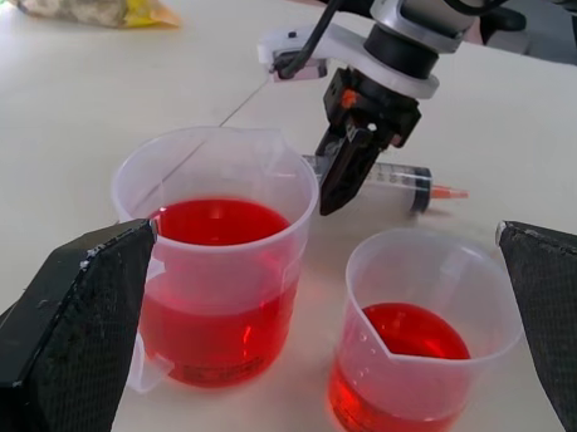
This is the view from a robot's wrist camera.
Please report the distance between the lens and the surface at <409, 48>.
11.5 inches.

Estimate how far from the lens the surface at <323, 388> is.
10.4 inches.

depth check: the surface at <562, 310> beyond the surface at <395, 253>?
Nope.

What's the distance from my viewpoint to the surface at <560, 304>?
3.1 inches.

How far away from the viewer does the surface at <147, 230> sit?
3.8 inches.

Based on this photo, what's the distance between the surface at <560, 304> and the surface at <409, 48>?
9.6 inches.

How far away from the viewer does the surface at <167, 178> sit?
10.2 inches.

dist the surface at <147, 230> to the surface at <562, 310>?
2.9 inches.

